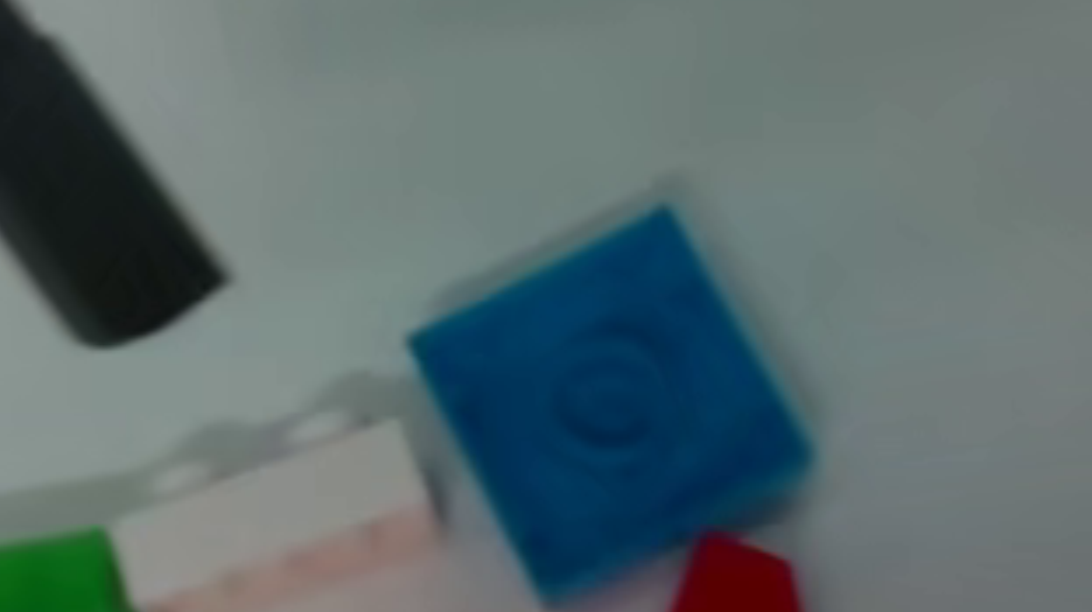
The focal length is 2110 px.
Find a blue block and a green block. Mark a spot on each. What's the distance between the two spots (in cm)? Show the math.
Blue block: pixel (603, 386), depth ≈ 21.9 cm
Green block: pixel (33, 610), depth ≈ 21.3 cm
Gap in the image plane ≈ 6.2 cm
Depth gap = 21.9 - 21.3 = 0.6 cm
Distance = √(gap in the image plane² + depth gap²) = √(6.2² + 0.6²) = 6.2 cm
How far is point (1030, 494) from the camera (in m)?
0.22
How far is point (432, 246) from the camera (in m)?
0.24
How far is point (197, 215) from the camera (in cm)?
24.1
